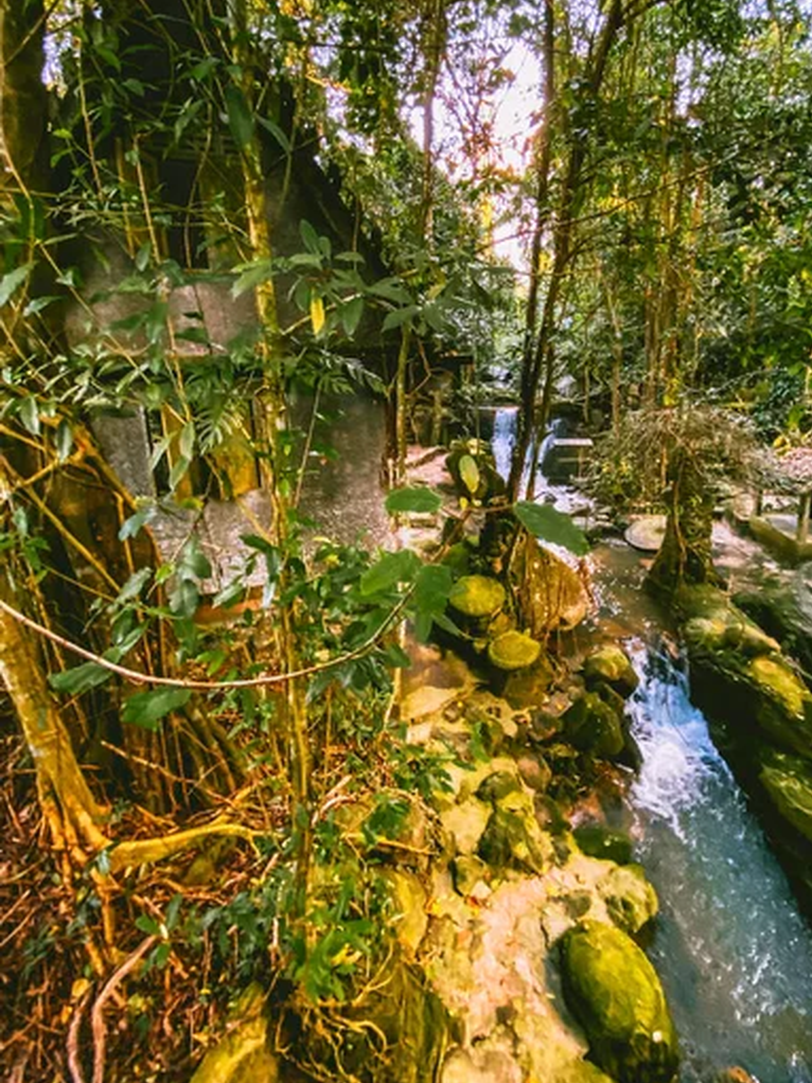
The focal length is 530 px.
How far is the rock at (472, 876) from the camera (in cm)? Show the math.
Opposite edges: (469, 854), (469, 897)
Actual size ≈ 33.5 cm
Apparent size = 897 - 854 = 43 px
Distance from the camera = focal length · actual size / apparent size = 530 · 33.5 / 43 = 412.9 cm
